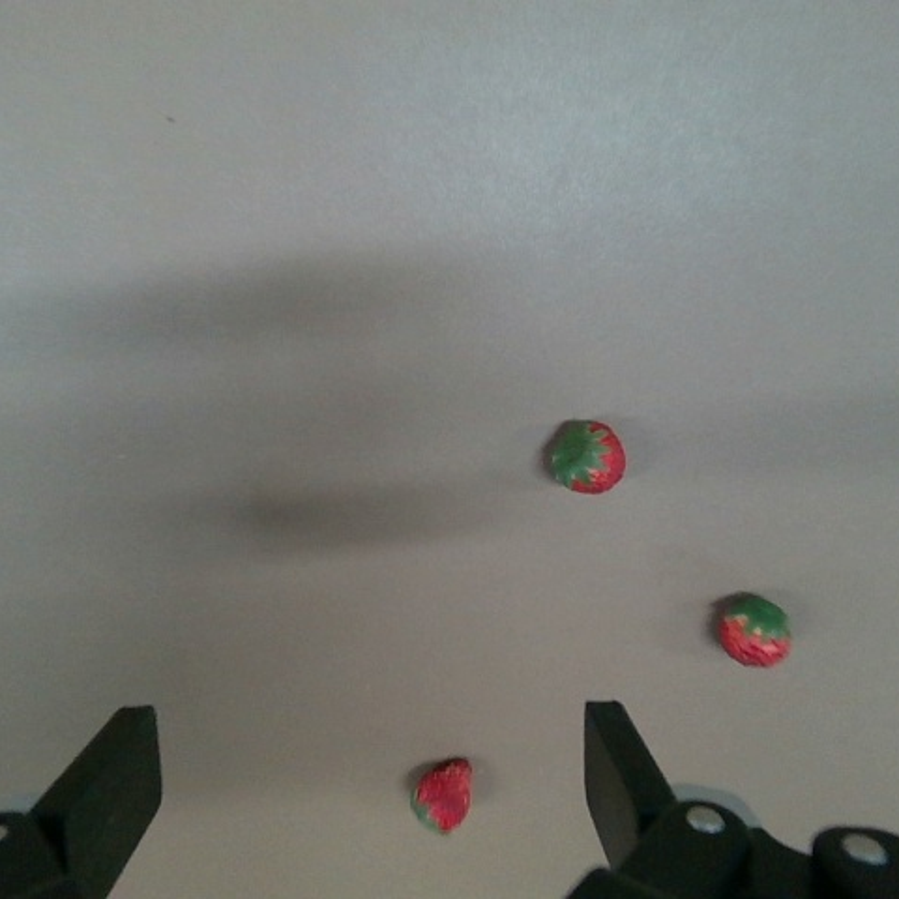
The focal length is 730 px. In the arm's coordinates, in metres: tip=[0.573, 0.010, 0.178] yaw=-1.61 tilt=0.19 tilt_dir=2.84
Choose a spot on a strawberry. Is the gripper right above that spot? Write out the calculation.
Strawberry: pixel (589, 459)
Spot straight below the gripper: (412, 463)
Gap right in the picture ≈ 0.079 m
Gap up in the picture ≈ 0.008 m
Picture right, in the arm's axes = (cos(yaw), sin(yaw)) = (cos(-1.61), sin(-1.61)) = (-0.039, -0.999)
Picture up, in the arm's axes = (-sin(yaw), cos(yaw)) = (0.999, -0.039)
Move = gap right × picture right + gap up × picture up = 0.079 × (-0.039, -0.999) + 0.008 × (0.999, -0.039) = (0.005, -0.079) m
Goal = tip + move = (0.573, 0.010) + (0.005, -0.079) = (0.578, -0.069) m
Distance to move = √(0.005² + (-0.079)²) = 0.079 m
Lined up (within 0.02 m)? 0.079 ≥ 0.02, so no
